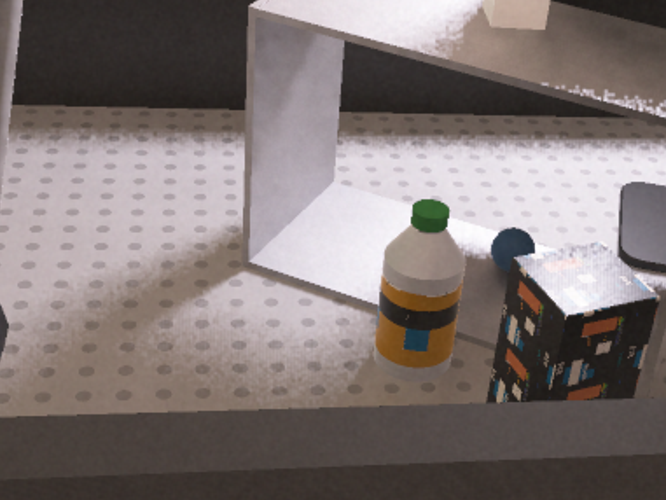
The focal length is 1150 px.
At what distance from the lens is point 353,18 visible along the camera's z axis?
945 millimetres

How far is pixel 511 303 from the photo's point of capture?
77.2cm

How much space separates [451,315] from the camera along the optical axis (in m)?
0.937

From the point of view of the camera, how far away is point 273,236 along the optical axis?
1.118m

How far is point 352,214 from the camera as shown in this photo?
3.828 feet

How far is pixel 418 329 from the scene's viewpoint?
931 millimetres

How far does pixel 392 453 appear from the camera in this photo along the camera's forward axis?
10.32 inches

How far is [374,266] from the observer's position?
1.089 metres
